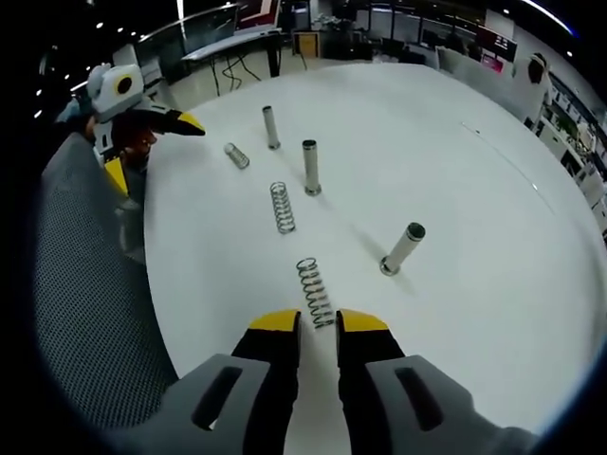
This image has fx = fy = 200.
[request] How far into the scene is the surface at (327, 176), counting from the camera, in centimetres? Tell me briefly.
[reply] Looking through the camera, the surface at (327, 176) is about 21.0 centimetres away.
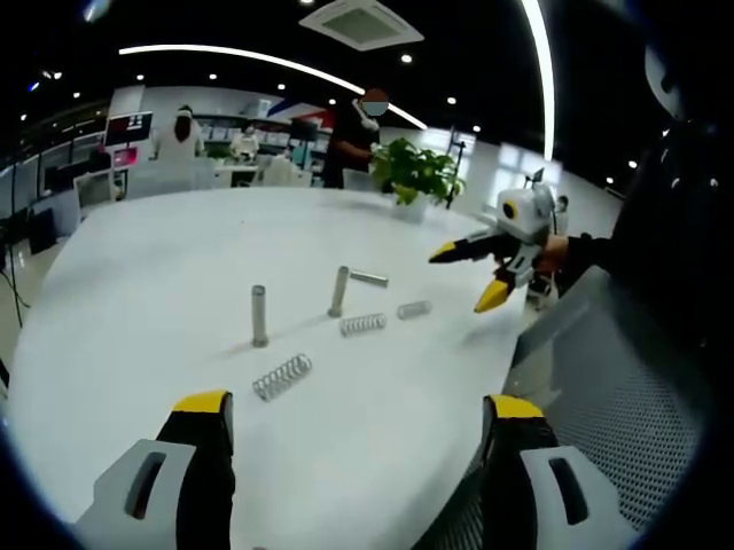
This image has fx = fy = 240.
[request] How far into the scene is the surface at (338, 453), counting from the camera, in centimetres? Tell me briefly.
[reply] Looking through the camera, the surface at (338, 453) is about 13.3 centimetres away.
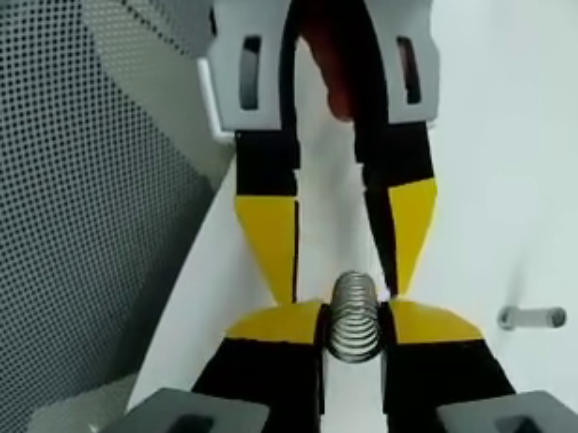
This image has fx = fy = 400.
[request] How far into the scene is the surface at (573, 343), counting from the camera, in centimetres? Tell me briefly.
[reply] Looking through the camera, the surface at (573, 343) is about 21.9 centimetres away.
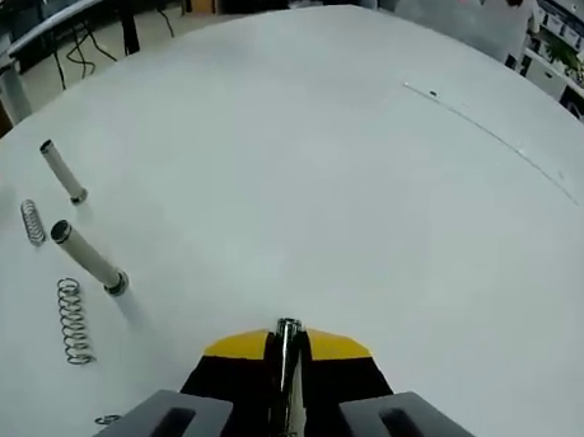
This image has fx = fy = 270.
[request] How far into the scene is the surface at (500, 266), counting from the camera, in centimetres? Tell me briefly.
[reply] Looking through the camera, the surface at (500, 266) is about 14.9 centimetres away.
